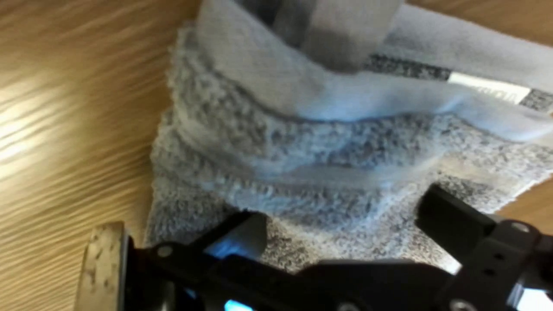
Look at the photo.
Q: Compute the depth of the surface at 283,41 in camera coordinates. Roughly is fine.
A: 4 inches
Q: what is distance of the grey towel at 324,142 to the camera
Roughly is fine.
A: 5 inches
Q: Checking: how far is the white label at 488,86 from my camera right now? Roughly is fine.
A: 5 inches
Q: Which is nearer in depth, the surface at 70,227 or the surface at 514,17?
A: The surface at 514,17
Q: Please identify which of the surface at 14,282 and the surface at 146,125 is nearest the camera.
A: The surface at 146,125
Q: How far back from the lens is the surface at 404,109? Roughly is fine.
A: 5 inches
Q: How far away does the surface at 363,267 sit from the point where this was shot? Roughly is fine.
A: 4 inches
